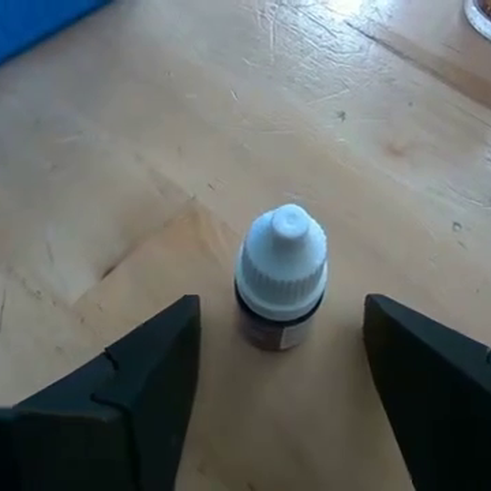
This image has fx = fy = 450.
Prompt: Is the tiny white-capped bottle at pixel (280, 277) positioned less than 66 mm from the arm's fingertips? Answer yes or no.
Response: Yes

